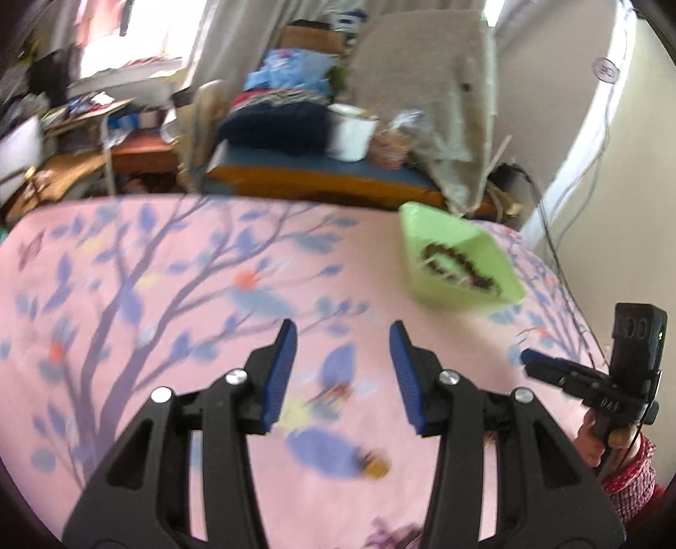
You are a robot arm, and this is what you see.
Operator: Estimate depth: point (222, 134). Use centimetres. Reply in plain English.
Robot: The distance between the lens and point (222, 134) is 34.7 centimetres.
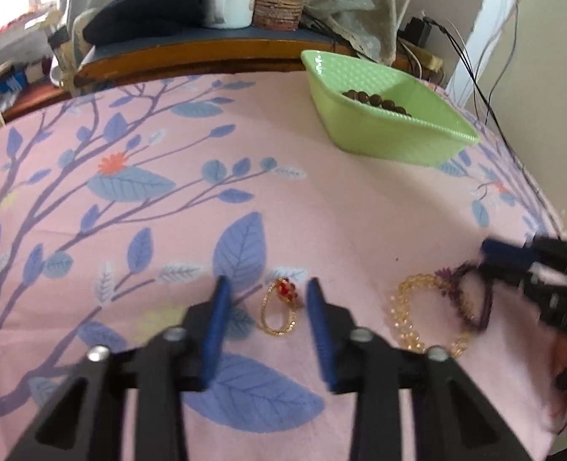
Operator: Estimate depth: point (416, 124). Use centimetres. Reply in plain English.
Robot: The distance between the lens and point (416, 124) is 17.0 centimetres.
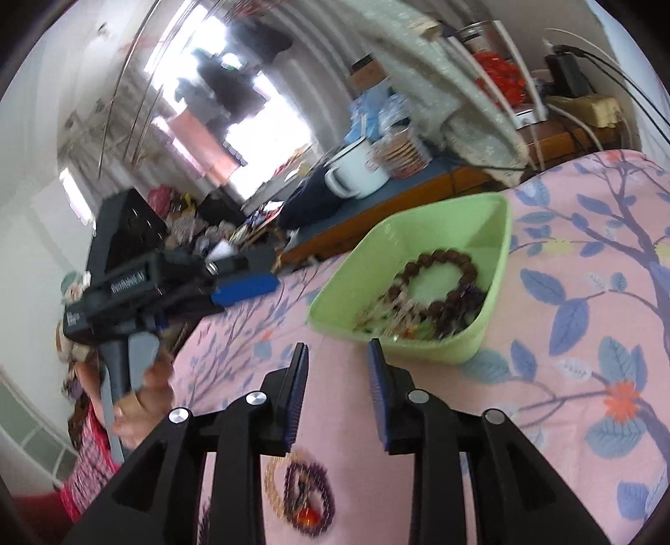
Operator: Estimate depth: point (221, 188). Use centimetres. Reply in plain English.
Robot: The distance between the lens and point (221, 188) is 200.1 centimetres.
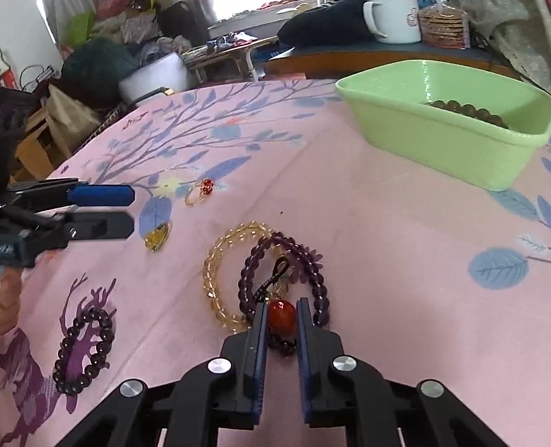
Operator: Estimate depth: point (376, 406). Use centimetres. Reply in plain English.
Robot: The distance between the lens and point (376, 406) is 5.7 centimetres.
